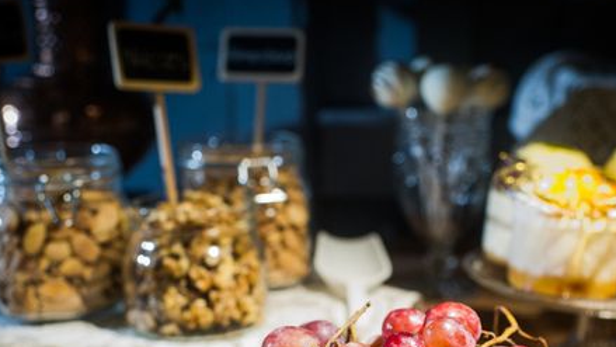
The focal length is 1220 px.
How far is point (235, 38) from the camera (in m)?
1.004
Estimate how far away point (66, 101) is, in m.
1.138
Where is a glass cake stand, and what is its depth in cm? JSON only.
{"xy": [601, 321], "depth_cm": 98.0}
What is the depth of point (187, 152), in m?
1.004
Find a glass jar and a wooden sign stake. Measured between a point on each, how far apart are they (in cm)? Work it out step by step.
Glass jar: at (52, 232), depth ~ 87.6 cm
Wooden sign stake: at (164, 148), depth ~ 91.0 cm
Gap in the image plane ~ 9.9 cm
Depth gap = 91.0 - 87.6 = 3.4 cm
Distance = sqrt(gap in the image plane**2 + depth gap**2) = sqrt(9.9**2 + 3.4**2) = 10.5 cm
